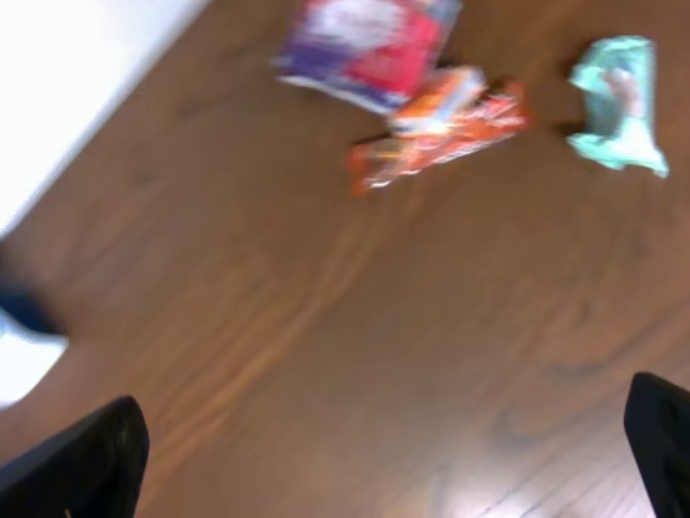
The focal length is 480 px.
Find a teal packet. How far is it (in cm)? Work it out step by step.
Location: (615, 71)
Endpoints: (605, 40), (620, 168)
Size in the image = √((620 - 605)² + (168 - 40)²) = 129 px
Real size ≈ 11.8 cm
Distance from the camera = focal length · real size / size in the image = 480 · 11.8 / 129 = 43.9 cm
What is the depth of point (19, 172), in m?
0.52
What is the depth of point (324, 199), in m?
0.47
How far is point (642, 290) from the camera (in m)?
0.40
